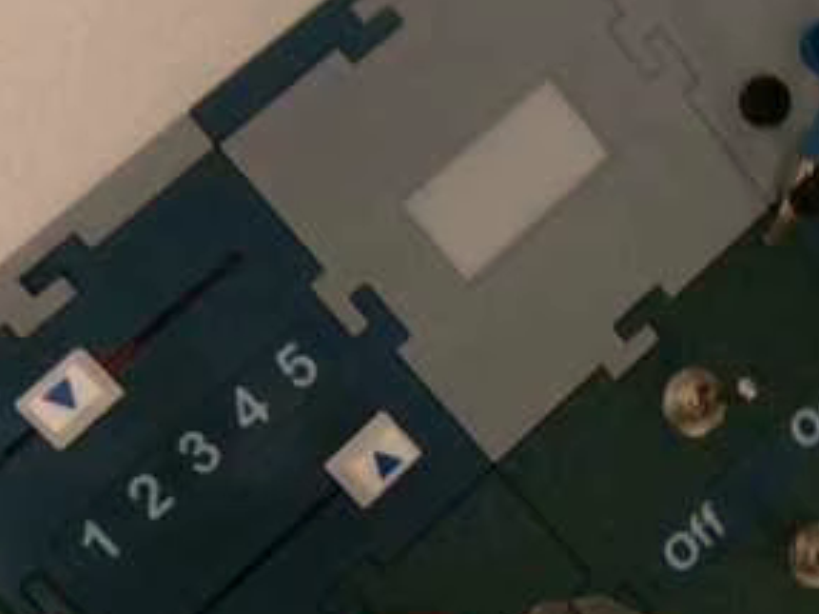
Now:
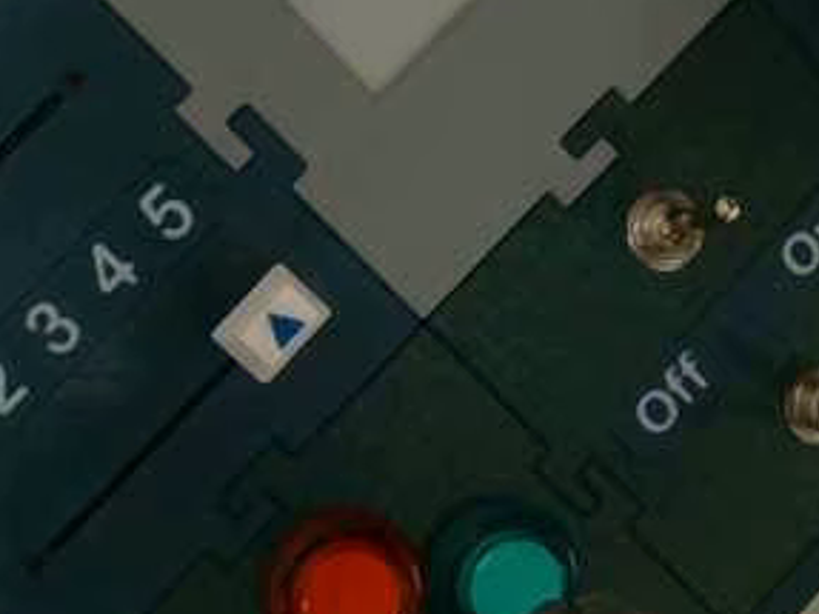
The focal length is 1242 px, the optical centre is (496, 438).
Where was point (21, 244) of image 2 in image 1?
[180, 384]
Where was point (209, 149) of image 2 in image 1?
[334, 318]
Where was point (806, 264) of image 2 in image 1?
[810, 436]
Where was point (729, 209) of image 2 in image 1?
[748, 388]
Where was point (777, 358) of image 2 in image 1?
[784, 513]
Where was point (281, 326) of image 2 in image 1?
[382, 462]
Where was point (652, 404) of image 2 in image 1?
[677, 544]
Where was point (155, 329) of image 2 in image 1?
[280, 458]
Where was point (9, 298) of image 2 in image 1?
[168, 426]
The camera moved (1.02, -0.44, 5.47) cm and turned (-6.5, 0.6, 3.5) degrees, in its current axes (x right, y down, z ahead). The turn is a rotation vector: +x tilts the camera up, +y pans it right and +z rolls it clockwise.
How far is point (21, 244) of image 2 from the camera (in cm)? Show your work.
Same point in image 1: (180, 384)
Lens distortion: small
With the camera's turn undone = (180, 384) rotated by (6.5, -0.6, -3.5) degrees = (156, 261)
Parallax in x = 156 - 21 = 135 px
Pixels from centre = 156 - 496 = -340 px
Depth = (focal length · move right - pixels from centre · move ahead) / parallax = (1242 · 1.02 - (-340) · 5.47) / 135 = (1266.84 - (-1859.8)) / 135 = 3126.64 / 135 = 23.2 cm
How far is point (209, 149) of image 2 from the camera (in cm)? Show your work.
Same point in image 1: (334, 318)
Lens distortion: small
With the camera's turn undone = (334, 318) rotated by (6.5, -0.6, -3.5) degrees = (306, 184)
Parallax in x = 306 - 209 = 97 px
Pixels from centre = 306 - 496 = -190 px
Depth = (focal length · move right - pixels from centre · move ahead) / parallax = (1242 · 1.02 - (-190) · 5.47) / 97 = (1266.84 - (-1039.3)) / 97 = 2306.14 / 97 = 23.8 cm
